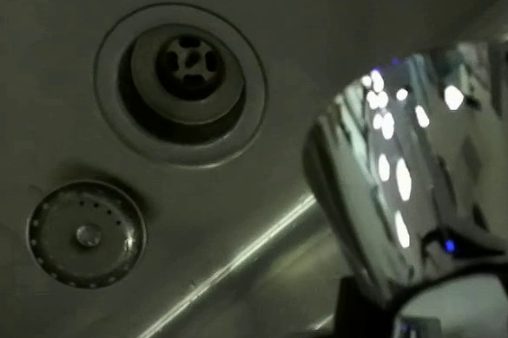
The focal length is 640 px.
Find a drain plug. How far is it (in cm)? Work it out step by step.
Position in the image: (87, 234)
Edges: (41, 200), (130, 267)
Size in the image = √((130 − 41)² + (267 − 200)²) = 111 px
Physical size ≈ 7.9 cm
Depth = focal length × physical size / size in the image = 640 × 7.9 / 111 = 45.5 cm
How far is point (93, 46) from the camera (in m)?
0.408
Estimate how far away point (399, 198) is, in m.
0.152
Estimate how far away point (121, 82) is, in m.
0.423
